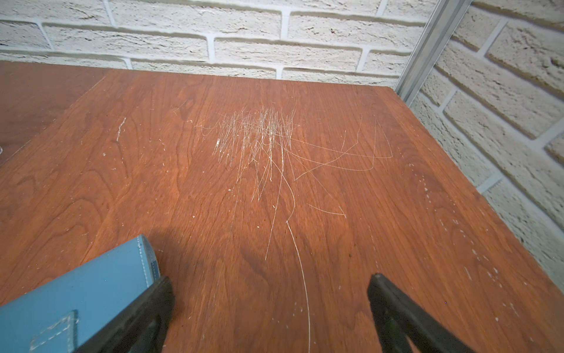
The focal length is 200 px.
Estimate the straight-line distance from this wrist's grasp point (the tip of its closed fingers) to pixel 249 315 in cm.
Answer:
8.5

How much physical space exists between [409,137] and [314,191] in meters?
0.206

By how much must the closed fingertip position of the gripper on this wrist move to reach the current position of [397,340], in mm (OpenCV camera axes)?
(52, 12, -15)

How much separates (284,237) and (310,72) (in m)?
0.357

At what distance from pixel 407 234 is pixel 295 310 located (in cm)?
14.3

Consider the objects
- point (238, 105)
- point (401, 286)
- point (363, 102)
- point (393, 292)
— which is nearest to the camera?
point (393, 292)

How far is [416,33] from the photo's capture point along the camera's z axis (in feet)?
1.255

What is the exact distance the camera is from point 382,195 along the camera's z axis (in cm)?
24.3

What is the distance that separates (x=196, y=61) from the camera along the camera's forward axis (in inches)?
16.12

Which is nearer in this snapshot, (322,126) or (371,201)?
(371,201)

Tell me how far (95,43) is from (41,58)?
12.3cm

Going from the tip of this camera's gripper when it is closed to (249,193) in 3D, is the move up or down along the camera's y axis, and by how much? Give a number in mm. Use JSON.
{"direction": "up", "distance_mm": 27}

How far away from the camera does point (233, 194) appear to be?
229mm

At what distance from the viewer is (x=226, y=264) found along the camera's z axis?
0.180m

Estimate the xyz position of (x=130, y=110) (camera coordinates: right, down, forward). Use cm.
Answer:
(-22.5, -9.4, 31.9)

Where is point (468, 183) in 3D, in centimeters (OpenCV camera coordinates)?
(26.4, 1.4, 26.3)

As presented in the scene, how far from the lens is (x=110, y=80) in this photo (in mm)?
373

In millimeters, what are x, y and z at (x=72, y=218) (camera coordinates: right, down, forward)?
(-199, 44, 198)

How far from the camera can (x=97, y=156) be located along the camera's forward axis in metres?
0.252

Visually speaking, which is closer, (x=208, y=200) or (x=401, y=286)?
(x=401, y=286)

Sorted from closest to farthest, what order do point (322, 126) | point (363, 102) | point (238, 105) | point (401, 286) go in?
point (401, 286), point (322, 126), point (238, 105), point (363, 102)

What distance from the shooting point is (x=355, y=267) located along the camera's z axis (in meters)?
0.185

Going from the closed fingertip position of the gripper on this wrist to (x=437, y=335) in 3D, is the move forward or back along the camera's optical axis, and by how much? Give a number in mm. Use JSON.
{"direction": "back", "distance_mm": 34}

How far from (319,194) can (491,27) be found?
35.4cm

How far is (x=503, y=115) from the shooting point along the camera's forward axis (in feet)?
0.894

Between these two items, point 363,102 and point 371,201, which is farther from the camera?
point 363,102

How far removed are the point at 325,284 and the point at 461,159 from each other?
330mm
